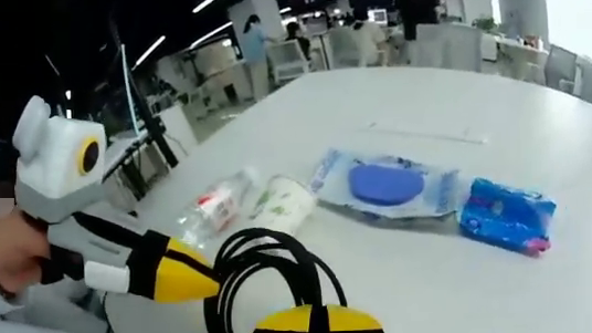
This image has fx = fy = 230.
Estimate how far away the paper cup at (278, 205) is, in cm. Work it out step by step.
True size ≈ 5.8 cm
Opposite edges: (262, 196), (304, 220)
Apparent size = √((304 - 262)² + (220 - 196)²) = 48 px
Depth = focal length · true size / apparent size = 230 · 5.8 / 48 = 27.8 cm
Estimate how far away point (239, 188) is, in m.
0.355
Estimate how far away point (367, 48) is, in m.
2.135
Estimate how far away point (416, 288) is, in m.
0.206
